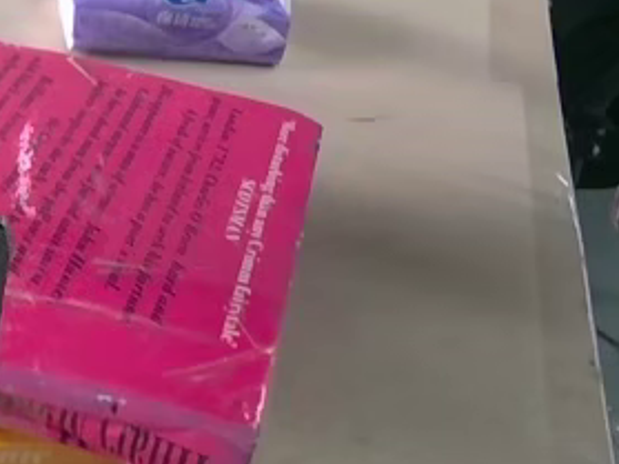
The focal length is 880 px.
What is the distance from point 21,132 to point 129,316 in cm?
7.4

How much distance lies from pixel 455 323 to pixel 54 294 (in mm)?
146

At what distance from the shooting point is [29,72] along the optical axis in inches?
10.20

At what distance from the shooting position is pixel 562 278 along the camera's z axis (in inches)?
12.93

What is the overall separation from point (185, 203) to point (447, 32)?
30.6 centimetres

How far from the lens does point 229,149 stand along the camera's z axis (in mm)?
255

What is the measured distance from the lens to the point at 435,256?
1.054 ft

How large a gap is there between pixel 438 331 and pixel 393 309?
0.016 m

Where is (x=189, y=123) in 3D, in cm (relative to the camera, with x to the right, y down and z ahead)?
(-3.6, -3.3, 26.0)

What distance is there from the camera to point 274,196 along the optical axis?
24.3 cm

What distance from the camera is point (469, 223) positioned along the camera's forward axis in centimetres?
34.4

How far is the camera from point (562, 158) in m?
0.400

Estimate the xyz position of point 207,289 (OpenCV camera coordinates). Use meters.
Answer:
(-0.024, 0.014, 0.207)

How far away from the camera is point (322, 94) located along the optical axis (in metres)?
0.403

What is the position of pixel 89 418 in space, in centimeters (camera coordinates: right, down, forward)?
(-4.5, 3.8, 17.7)

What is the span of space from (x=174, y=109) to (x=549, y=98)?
24.8 cm

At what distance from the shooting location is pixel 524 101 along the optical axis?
441mm
